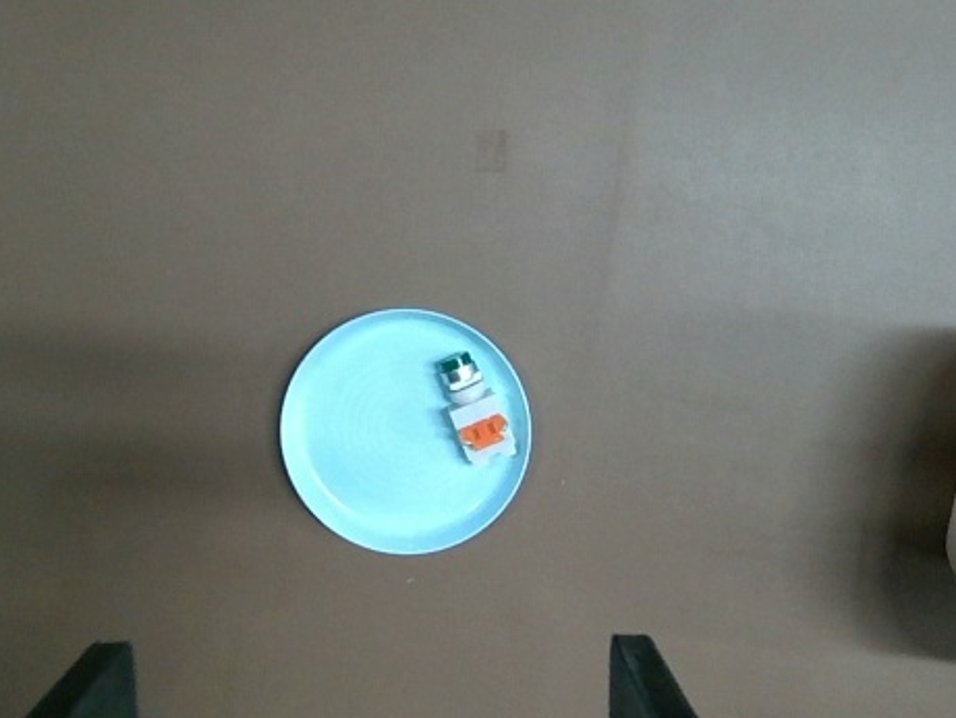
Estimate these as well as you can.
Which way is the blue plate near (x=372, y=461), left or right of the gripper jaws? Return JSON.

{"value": "left"}

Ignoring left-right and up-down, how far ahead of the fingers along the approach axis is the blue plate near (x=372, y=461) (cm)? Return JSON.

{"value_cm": 44}

